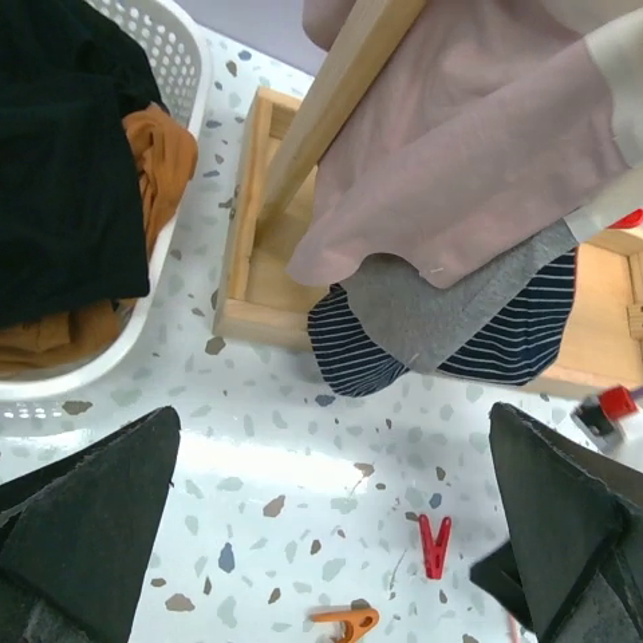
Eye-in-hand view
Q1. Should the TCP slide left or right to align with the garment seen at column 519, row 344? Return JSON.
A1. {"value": "right"}

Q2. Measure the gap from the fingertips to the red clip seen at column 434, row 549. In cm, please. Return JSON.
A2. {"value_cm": 38.2}

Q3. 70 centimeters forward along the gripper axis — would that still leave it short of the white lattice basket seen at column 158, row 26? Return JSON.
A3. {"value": false}

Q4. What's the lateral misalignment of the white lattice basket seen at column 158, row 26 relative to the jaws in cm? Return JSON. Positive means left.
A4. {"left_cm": 16.6}

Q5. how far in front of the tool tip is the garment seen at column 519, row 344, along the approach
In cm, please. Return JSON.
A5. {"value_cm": 9.8}

